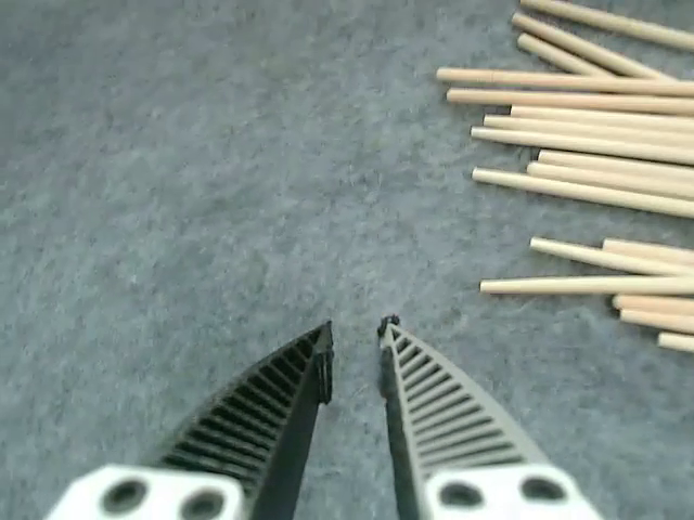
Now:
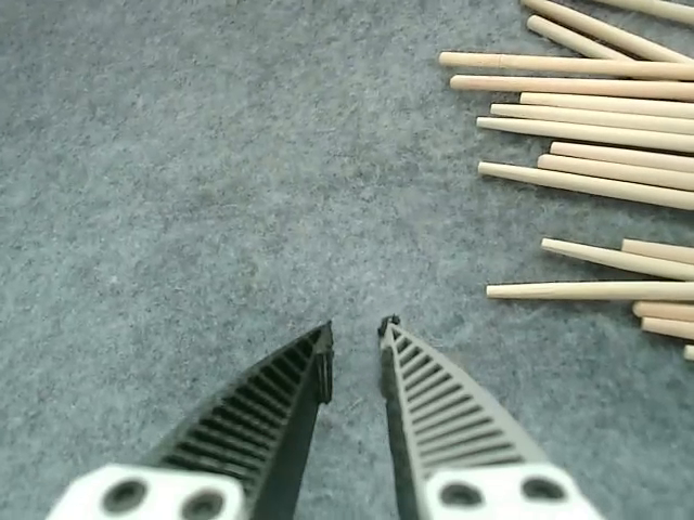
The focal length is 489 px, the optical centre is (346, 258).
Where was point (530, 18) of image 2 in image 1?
[520, 37]
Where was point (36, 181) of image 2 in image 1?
[56, 187]
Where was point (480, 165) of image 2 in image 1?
[474, 172]
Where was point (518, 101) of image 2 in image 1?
[509, 113]
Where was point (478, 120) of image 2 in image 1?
[472, 131]
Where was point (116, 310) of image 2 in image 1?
[137, 306]
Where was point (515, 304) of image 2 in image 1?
[507, 298]
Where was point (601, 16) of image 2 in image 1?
[585, 36]
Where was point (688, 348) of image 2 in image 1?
[661, 336]
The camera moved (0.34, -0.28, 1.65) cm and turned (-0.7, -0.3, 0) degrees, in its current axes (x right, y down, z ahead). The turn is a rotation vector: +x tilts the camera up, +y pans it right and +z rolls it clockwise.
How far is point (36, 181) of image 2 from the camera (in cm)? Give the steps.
Match in image 1: (56, 187)
Lens distortion: small
Corrected for the turn = (56, 187) rotated by (0.7, 0.3, 0) degrees = (59, 181)
Shift in x = 59 - 36 = 23 px
Pixels from centre = 59 - 346 = -287 px
Depth = (focal length * move right - pixels from centre * move ahead) / shift = (489 * 0.34 - (-287) * 1.65) / 23 = (166.26 - (-473.55)) / 23 = 639.81 / 23 = 27.8 cm
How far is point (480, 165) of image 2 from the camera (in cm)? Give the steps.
Match in image 1: (474, 172)
Lens distortion: small
Corrected for the turn = (474, 172) rotated by (0.7, 0.3, 0) degrees = (477, 166)
Shift in x = 477 - 480 = -3 px, too small to triangulate
Depth by eye ≈ 18.7 cm
